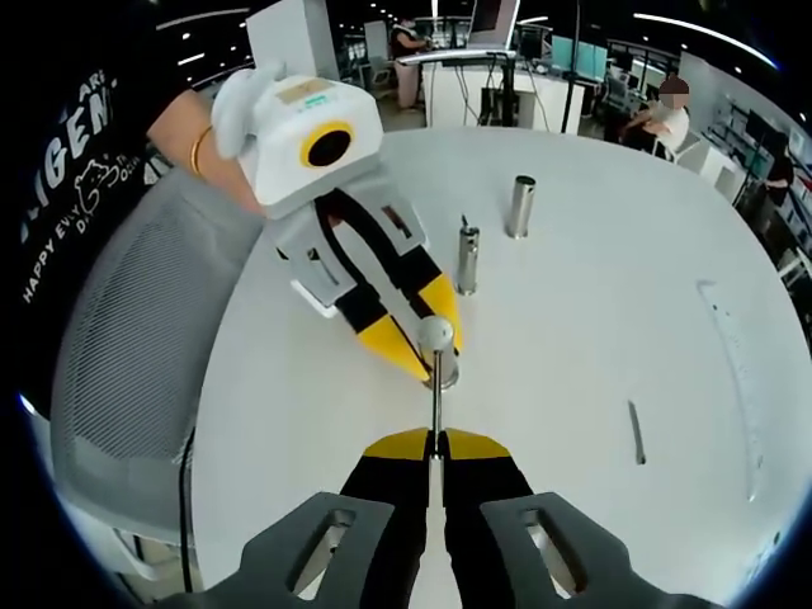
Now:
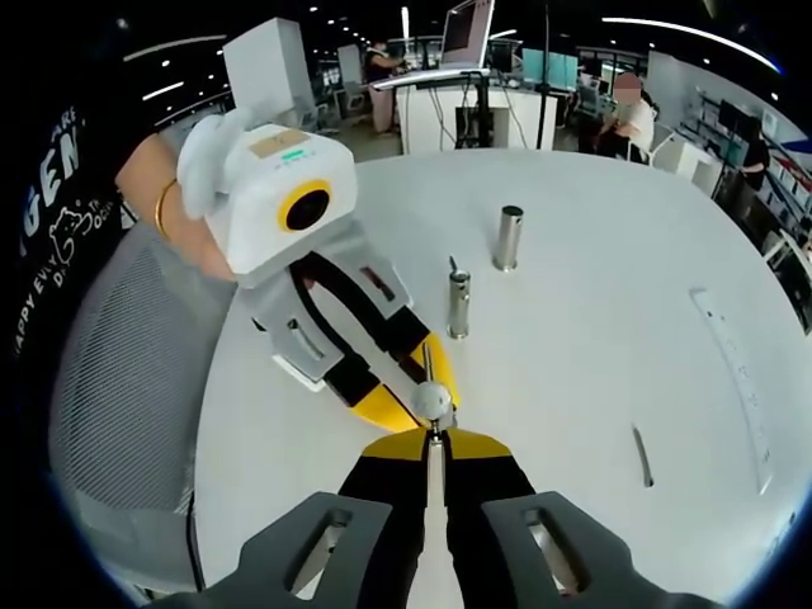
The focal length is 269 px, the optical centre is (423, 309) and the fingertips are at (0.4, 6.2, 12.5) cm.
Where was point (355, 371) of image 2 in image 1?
[366, 300]
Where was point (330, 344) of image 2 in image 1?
[345, 273]
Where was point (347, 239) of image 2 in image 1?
[370, 178]
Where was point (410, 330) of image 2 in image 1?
[422, 268]
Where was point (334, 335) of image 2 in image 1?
[350, 266]
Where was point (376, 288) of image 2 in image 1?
[395, 227]
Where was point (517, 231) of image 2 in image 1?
[529, 200]
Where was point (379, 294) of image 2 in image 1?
[397, 233]
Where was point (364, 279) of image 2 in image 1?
[385, 218]
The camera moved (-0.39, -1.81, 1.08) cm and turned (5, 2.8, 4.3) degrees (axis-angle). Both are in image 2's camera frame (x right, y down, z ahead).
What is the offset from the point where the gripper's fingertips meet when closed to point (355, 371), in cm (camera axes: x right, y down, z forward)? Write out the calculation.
In image 1: (366, 300)
Lens distortion: too large to triangulate
Estimated depth ≈ 13.1 cm
Right of the camera ≈ -3.4 cm
Down from the camera ≈ 3.2 cm
Offset = (right, down, depth) - fingertips = (-3.4, 3.2, 13.1) - (0.4, 6.2, 12.5) = (-3.8, -3.0, 0.6) cm
If I closed now, would that point be between the fingertips? no
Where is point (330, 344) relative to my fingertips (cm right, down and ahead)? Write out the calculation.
In image 1: (345, 273)
Lens distortion: too large to triangulate
Estimated depth ≈ 13.1 cm
Right of the camera ≈ -4.7 cm
Down from the camera ≈ 1.8 cm
Offset = (right, down, depth) - fingertips = (-4.7, 1.8, 13.1) - (0.4, 6.2, 12.5) = (-5.1, -4.4, 0.6) cm
If I closed now, would that point be between the fingertips? no
